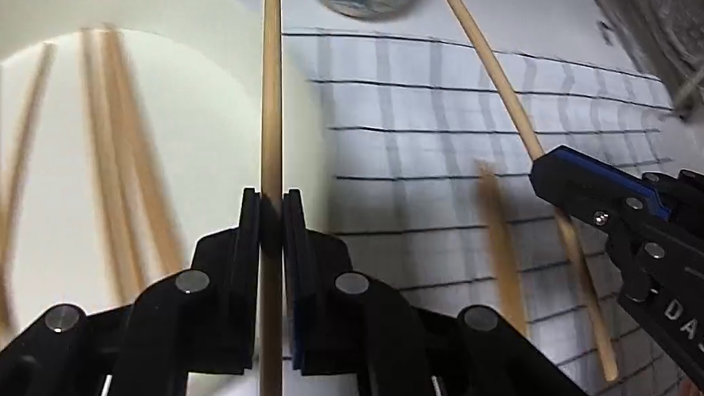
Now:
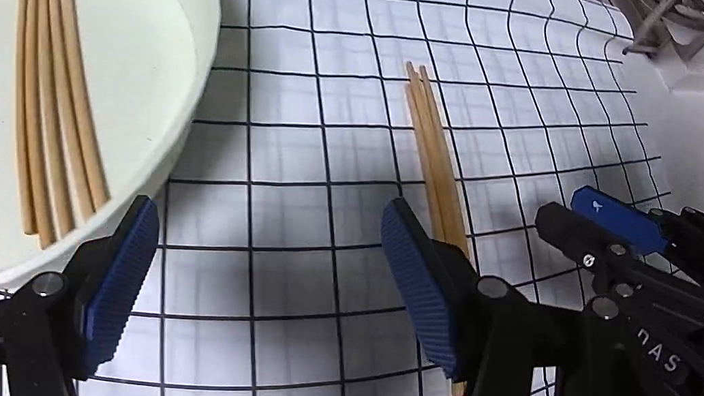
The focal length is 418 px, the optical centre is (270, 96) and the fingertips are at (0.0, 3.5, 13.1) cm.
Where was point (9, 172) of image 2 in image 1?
[96, 282]
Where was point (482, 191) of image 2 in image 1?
[541, 279]
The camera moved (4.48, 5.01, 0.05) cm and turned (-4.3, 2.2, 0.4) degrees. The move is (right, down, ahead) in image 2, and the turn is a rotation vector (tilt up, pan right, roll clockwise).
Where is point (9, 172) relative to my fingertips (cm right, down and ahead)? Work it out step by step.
Same point in image 1: (96, 282)
Lens distortion: too large to triangulate
Depth by eye ~ 20.0 cm
Right of the camera ~ -14.8 cm
Down from the camera ~ 4.3 cm
From the fingertips = (right, down, depth) - fingertips = (-14.8, 4.3, 20.0) - (0.0, 3.5, 13.1) = (-14.8, 0.8, 6.9) cm
Would closing now pinch that exact spot? no
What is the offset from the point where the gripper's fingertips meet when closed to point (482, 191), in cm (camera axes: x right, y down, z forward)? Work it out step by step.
Same point in image 1: (541, 279)
Lens distortion: too large to triangulate
Depth by eye ~ 25.4 cm
Right of the camera ~ 14.5 cm
Down from the camera ~ 6.4 cm
From the fingertips = (right, down, depth) - fingertips = (14.5, 6.4, 25.4) - (0.0, 3.5, 13.1) = (14.5, 2.9, 12.3) cm
Would closing now pinch that exact spot? no
